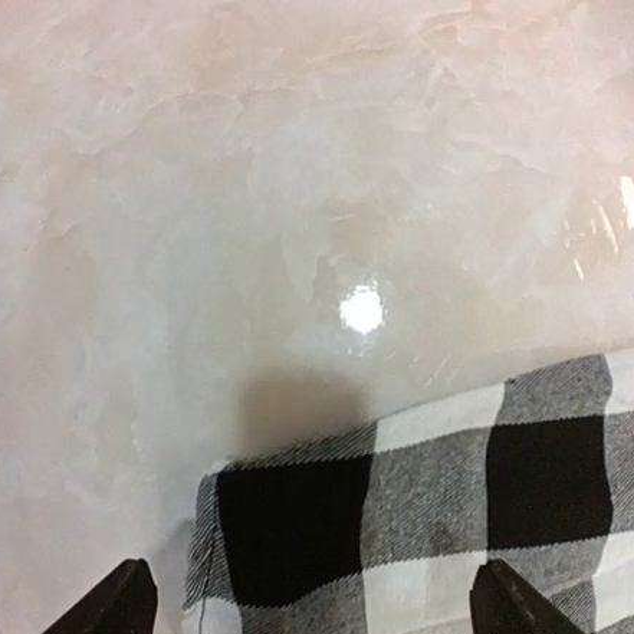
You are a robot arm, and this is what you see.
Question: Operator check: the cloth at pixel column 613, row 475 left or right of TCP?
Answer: It's right for the cloth at pixel column 613, row 475.

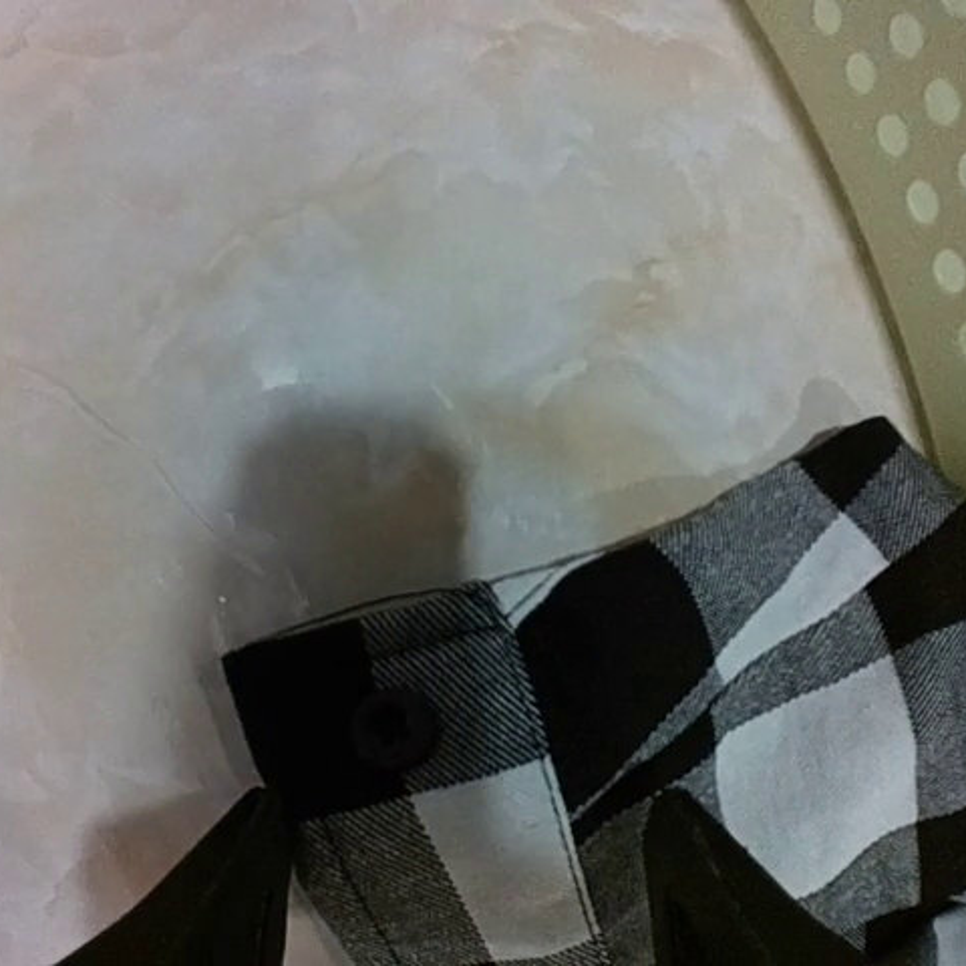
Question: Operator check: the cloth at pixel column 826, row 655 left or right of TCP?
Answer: It's right for the cloth at pixel column 826, row 655.

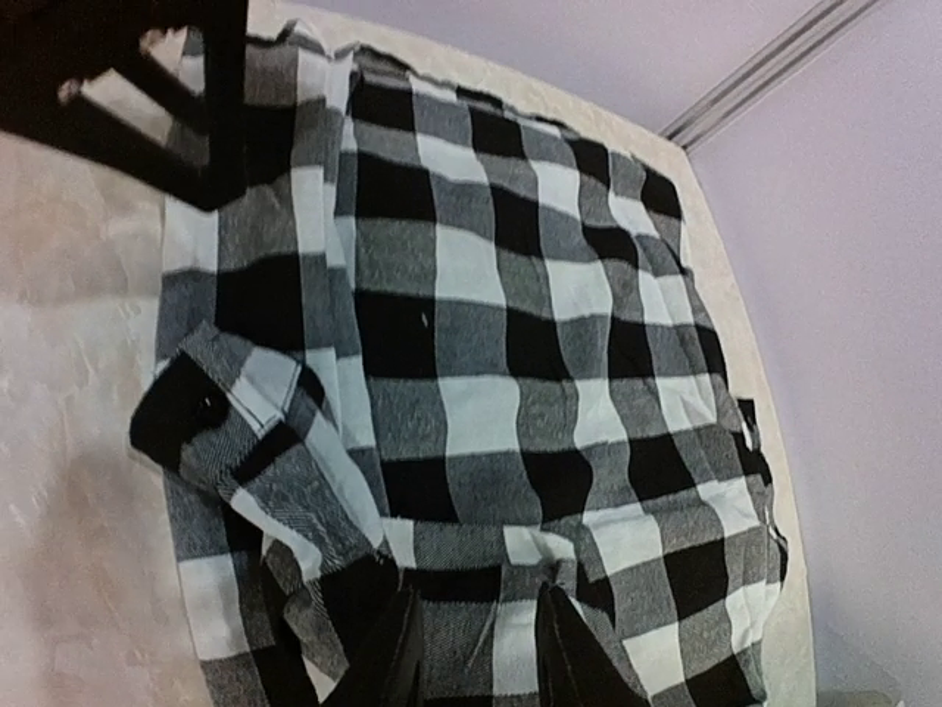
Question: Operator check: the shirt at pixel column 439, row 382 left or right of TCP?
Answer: It's left for the shirt at pixel column 439, row 382.

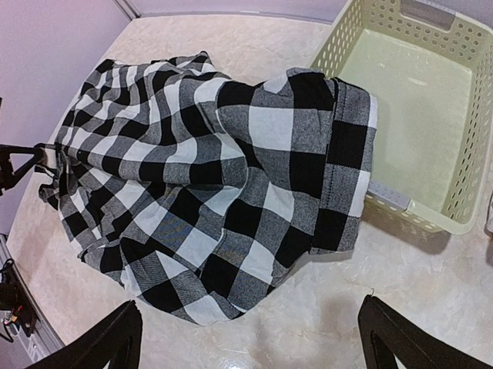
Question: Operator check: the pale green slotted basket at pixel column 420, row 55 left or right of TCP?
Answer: It's right for the pale green slotted basket at pixel column 420, row 55.

